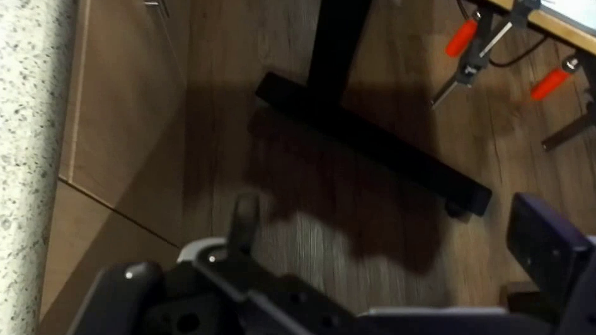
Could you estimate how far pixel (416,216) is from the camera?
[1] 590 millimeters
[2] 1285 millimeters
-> 2
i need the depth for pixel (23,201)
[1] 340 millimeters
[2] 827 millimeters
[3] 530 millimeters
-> 1
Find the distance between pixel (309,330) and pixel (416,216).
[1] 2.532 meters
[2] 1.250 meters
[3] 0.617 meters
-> 2
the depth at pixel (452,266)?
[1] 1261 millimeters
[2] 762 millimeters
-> 1
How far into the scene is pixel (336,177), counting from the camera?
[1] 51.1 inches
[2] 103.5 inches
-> 1
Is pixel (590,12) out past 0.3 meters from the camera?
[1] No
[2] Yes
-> 2
